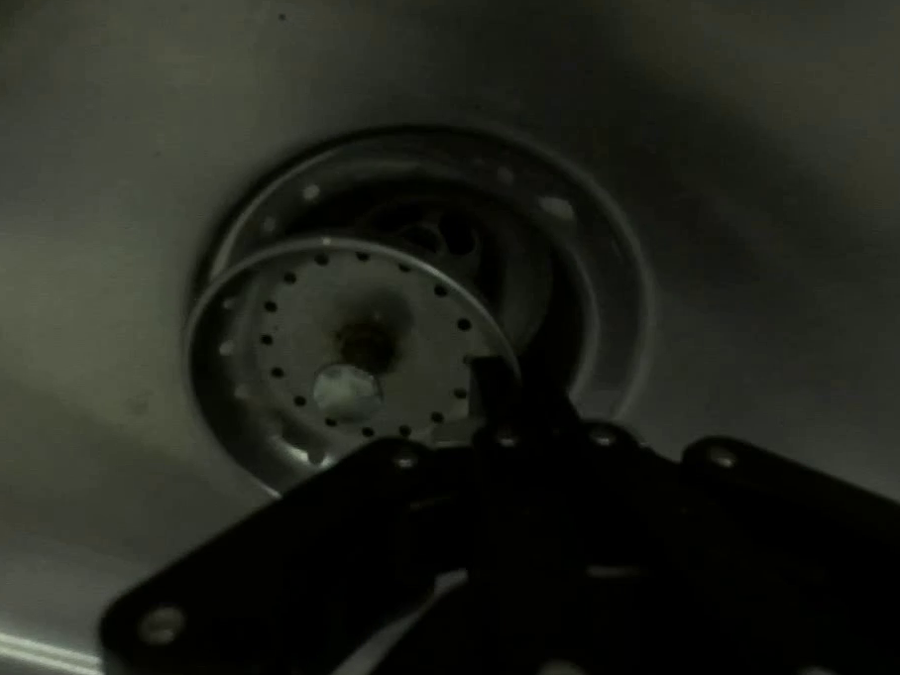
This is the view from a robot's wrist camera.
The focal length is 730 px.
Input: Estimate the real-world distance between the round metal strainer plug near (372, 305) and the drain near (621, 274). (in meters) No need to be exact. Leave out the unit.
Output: 0.06
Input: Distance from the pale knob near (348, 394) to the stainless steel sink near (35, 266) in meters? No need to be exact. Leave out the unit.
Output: 0.09
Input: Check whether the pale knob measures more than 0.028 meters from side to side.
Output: No.
